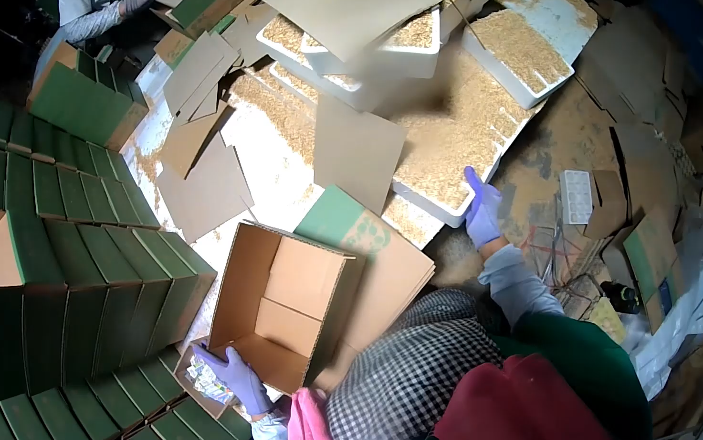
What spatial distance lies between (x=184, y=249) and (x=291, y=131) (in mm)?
417

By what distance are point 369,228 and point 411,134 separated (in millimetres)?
213

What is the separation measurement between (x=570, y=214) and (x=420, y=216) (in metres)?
1.194

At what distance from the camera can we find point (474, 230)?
1.558ft

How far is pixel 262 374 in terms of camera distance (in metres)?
0.480

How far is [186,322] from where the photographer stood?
661 millimetres

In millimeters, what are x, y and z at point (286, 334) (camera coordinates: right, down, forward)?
(-147, 249, 598)

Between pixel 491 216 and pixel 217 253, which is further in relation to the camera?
pixel 217 253

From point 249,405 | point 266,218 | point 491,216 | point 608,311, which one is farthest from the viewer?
point 608,311

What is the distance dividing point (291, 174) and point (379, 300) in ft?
1.201

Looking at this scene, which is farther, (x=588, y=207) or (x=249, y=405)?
(x=588, y=207)

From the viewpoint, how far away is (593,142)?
1337 millimetres

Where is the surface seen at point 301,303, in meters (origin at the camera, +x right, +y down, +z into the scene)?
(-0.109, 0.177, 0.604)

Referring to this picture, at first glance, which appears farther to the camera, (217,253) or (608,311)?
(608,311)

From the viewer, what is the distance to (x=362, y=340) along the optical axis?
0.578 metres

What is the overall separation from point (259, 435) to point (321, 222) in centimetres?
43.6

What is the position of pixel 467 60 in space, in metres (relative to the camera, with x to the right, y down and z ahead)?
(0.278, -0.400, 0.607)

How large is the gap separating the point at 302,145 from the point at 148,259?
45.3 centimetres

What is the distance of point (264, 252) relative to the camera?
0.574 m

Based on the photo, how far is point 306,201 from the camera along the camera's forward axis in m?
0.692

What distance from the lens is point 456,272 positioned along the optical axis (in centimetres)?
134.4

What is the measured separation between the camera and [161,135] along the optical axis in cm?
79.4

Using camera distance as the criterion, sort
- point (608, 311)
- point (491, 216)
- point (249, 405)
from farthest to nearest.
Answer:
1. point (608, 311)
2. point (491, 216)
3. point (249, 405)
